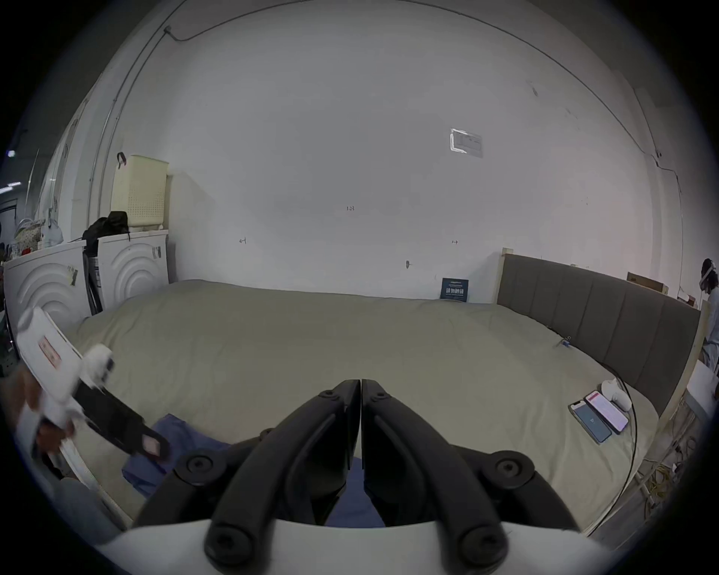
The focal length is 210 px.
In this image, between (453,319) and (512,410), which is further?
(453,319)

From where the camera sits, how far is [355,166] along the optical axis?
3.376 feet

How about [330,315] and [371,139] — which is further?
[371,139]

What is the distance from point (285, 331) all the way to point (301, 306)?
25.2 cm

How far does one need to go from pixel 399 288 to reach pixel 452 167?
2.556 feet

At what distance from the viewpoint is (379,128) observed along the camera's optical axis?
97.5cm

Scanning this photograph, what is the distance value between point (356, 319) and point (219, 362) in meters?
0.496

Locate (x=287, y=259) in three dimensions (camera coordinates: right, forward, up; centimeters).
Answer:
(-40.8, 114.3, 15.7)

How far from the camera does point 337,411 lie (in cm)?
7.7

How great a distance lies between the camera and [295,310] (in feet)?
2.712

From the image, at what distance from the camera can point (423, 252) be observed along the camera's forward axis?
113.5cm

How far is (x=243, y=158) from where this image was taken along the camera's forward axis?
39.37 inches

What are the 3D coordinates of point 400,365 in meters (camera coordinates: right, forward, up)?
(0.102, 0.499, -0.191)

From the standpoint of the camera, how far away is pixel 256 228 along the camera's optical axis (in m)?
1.103

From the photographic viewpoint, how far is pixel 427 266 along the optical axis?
1.153m

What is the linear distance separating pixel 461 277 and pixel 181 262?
1860 millimetres

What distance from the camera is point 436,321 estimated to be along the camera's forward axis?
2.600 ft

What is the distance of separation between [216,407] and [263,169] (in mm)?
1197

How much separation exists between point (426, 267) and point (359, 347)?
29.29 inches

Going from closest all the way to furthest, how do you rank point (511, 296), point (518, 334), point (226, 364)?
point (226, 364), point (518, 334), point (511, 296)

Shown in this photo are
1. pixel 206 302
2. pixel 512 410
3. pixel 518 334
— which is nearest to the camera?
pixel 512 410

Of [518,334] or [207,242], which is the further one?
[207,242]

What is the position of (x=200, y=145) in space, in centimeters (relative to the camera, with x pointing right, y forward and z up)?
(-108.0, 95.4, 96.7)
